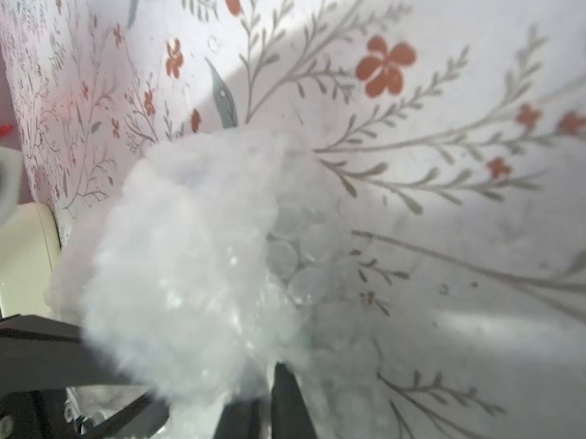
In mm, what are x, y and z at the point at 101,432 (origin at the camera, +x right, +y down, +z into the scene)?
(-69, 71, 134)

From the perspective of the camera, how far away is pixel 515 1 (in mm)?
65

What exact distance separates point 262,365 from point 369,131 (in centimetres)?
6.0

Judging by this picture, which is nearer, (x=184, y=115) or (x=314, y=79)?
(x=314, y=79)

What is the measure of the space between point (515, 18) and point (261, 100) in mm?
73

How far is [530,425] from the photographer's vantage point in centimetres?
8.2

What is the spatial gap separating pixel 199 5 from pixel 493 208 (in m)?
0.120

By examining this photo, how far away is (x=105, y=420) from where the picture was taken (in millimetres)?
138

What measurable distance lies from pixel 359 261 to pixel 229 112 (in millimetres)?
70

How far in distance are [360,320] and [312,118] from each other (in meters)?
0.055

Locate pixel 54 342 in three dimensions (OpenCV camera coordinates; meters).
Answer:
(-0.082, 0.039, 0.123)

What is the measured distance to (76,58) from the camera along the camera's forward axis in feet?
0.839

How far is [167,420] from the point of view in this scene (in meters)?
0.134

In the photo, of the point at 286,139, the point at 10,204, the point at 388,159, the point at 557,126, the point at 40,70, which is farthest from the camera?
the point at 40,70

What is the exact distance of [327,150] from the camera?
10.3 centimetres

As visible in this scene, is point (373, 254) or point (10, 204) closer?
point (373, 254)

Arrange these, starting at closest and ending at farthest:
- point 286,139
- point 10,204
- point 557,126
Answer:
point 557,126
point 286,139
point 10,204

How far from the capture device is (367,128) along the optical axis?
0.302 feet

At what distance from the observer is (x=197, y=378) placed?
0.309 ft

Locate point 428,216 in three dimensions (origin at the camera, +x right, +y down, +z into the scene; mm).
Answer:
(31, -1, 86)

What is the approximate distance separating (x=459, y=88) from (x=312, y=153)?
0.043m

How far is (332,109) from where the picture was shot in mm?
98
